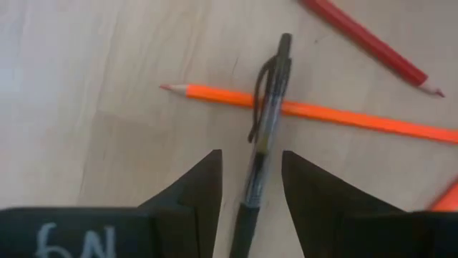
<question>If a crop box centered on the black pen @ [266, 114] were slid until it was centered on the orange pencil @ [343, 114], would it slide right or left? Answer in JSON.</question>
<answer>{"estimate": "right"}</answer>
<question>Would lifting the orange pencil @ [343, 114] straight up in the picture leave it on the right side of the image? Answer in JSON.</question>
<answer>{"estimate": "yes"}</answer>
